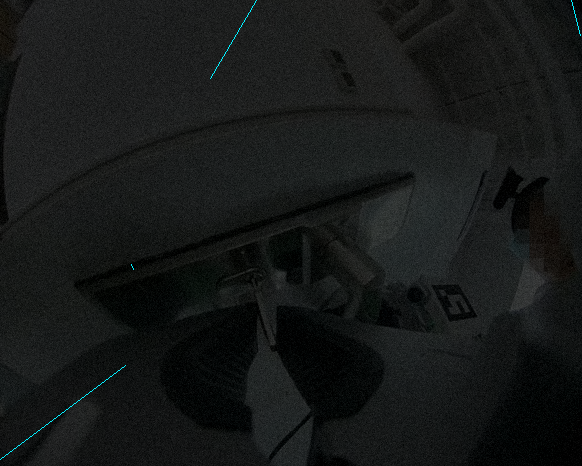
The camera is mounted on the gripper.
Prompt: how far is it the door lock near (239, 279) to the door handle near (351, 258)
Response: approx. 9.0 cm

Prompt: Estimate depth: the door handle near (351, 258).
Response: approx. 13.2 cm

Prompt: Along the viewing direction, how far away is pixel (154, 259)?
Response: approx. 9.8 cm

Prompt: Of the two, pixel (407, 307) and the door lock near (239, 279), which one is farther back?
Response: pixel (407, 307)

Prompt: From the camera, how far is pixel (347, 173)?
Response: approx. 13.3 cm

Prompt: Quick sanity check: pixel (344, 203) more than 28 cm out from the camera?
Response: no

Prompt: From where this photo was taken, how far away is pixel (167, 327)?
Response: approx. 6.0 cm

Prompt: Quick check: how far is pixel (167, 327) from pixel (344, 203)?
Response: approx. 14.4 cm

